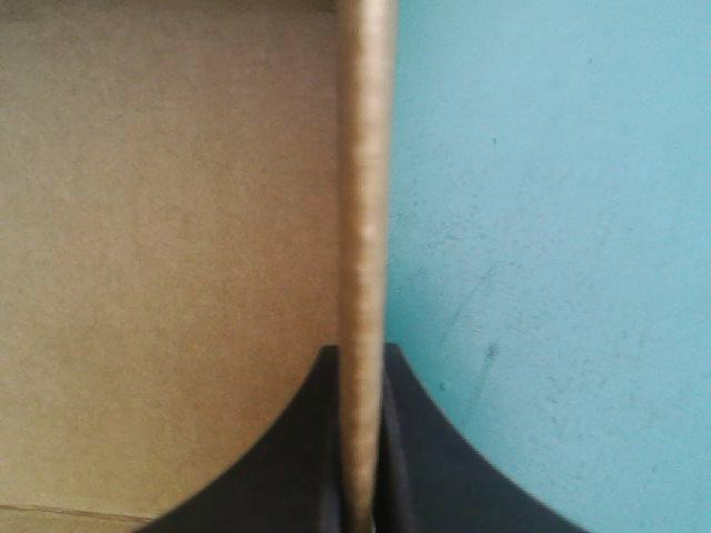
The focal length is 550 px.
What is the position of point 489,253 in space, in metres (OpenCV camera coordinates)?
(0.090, 0.009, 0.367)

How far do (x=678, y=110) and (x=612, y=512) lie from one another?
25.8 cm

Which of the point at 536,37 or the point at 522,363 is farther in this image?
the point at 536,37

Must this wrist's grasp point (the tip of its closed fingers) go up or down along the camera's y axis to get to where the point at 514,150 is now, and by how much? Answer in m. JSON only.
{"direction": "up", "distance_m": 0.094}

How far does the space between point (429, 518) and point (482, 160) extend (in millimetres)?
340

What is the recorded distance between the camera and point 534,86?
0.386 meters

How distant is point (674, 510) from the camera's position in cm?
31.7

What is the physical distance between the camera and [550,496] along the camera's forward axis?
32.8 centimetres

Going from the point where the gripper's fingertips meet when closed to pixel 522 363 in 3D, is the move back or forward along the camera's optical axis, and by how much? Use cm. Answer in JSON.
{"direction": "forward", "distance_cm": 22.6}

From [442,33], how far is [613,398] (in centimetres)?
27.2

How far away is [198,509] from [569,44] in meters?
0.404

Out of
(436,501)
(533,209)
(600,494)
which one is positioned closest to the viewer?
(436,501)

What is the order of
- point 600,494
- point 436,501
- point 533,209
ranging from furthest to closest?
point 533,209
point 600,494
point 436,501

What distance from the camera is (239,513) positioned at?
62 mm

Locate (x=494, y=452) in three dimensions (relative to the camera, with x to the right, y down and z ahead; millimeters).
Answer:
(86, 130, 338)

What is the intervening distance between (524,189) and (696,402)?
0.536 ft

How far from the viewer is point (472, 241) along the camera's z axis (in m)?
0.370

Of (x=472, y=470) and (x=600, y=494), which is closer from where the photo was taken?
(x=472, y=470)

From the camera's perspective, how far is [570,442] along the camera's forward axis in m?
0.334

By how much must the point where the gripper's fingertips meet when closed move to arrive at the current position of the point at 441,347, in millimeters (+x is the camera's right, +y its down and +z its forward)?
(56, 37, 235)

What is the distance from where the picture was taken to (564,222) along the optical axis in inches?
14.33

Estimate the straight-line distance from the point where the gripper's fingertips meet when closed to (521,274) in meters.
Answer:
0.262

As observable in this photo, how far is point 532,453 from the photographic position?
33.5 cm

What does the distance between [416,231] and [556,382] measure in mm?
130

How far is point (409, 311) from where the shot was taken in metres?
0.366

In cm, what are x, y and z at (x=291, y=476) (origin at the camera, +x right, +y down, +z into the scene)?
(-0.8, 3.1, 7.1)

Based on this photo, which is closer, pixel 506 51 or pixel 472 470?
pixel 472 470
